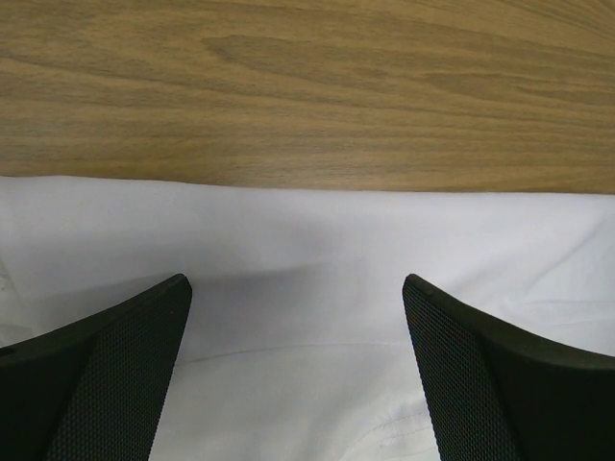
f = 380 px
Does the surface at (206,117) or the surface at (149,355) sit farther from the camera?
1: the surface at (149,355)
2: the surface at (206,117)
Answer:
2
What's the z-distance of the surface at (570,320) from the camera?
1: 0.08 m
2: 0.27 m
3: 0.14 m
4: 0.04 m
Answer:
2
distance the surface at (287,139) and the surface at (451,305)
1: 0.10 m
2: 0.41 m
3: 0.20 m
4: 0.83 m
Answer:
1
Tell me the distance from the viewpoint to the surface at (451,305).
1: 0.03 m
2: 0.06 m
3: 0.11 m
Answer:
3
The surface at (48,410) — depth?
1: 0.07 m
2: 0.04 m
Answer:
1
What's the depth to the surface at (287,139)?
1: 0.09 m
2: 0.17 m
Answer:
2
